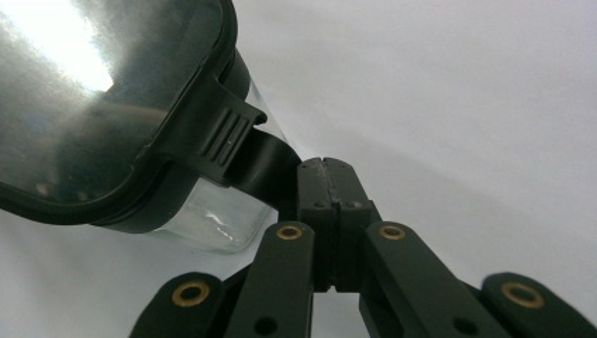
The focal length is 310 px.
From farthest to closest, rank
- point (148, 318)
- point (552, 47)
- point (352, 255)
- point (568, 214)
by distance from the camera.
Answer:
point (552, 47) → point (568, 214) → point (352, 255) → point (148, 318)

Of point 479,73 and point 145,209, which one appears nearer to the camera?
point 145,209

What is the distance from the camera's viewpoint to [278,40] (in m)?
0.210

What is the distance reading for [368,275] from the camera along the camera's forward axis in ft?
0.239

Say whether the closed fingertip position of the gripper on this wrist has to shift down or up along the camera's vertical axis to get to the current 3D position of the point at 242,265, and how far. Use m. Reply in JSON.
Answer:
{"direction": "down", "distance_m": 0.042}

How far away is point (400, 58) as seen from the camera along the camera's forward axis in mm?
180

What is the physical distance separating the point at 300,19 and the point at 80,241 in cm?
20.1

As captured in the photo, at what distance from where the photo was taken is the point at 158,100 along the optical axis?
0.087 m

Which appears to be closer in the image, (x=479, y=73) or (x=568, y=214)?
(x=568, y=214)

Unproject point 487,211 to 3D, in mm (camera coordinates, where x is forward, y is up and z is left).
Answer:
(136, -19, -85)

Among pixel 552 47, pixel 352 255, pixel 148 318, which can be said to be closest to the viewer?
pixel 148 318

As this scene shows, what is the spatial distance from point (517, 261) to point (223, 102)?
13.2 centimetres

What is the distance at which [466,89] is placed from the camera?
162 mm

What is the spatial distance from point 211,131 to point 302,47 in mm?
135

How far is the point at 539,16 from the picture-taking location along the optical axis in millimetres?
168

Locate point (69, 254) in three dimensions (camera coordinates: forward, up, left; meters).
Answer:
(0.182, -0.051, 0.136)

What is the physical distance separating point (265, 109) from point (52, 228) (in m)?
0.155

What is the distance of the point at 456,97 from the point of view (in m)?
0.161

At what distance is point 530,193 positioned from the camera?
134mm

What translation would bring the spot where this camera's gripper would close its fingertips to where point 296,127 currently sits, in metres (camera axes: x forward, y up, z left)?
(0.066, 0.030, 0.010)

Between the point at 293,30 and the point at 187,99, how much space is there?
147mm

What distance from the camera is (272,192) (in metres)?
0.087

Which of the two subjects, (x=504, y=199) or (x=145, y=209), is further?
(x=504, y=199)

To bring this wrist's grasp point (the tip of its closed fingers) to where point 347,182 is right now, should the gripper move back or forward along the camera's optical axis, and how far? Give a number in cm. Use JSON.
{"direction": "back", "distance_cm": 2.4}

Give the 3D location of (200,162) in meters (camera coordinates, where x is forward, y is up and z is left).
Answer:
(0.088, 0.002, 0.028)

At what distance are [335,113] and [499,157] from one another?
0.276 ft

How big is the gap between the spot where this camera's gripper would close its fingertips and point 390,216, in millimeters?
51
